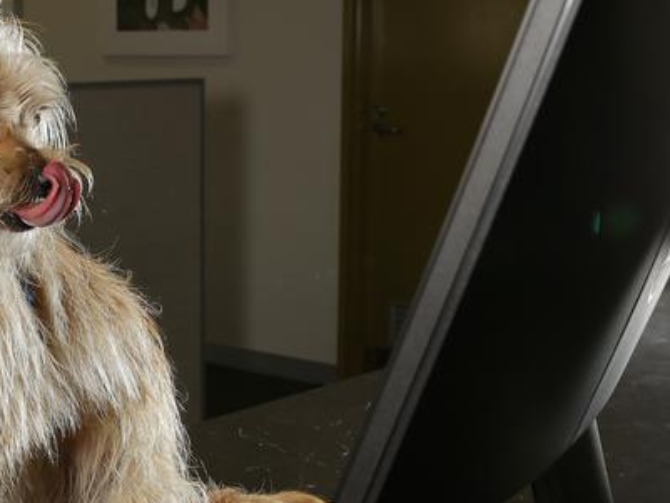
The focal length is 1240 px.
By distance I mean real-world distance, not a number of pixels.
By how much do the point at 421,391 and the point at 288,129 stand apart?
184 inches

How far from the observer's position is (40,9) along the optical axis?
579cm

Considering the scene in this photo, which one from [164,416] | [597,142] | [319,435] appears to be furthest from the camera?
[319,435]

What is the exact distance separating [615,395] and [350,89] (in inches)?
140

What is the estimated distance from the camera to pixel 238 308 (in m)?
5.35

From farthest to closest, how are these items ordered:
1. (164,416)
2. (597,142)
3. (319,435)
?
(319,435), (164,416), (597,142)

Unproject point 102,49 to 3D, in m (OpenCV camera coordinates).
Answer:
(-1.05, -0.92, 5.59)

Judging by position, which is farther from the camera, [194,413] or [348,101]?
[348,101]

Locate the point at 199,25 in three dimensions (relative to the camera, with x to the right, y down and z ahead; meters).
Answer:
(-0.57, -0.95, 5.21)

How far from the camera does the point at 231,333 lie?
537cm

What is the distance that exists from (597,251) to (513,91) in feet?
0.38

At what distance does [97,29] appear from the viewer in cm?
560

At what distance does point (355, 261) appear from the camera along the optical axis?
504cm

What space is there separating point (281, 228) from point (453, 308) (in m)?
4.75

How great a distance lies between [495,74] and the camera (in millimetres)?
4740

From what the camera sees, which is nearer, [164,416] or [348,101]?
[164,416]

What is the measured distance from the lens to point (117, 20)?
18.0 ft

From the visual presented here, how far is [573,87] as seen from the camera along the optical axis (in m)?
0.43

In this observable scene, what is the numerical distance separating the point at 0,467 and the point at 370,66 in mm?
4406

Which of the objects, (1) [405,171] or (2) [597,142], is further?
(1) [405,171]

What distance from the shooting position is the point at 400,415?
0.46m

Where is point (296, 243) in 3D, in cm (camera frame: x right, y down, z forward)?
(-16, -3, 518)

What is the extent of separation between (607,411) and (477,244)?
0.97 m
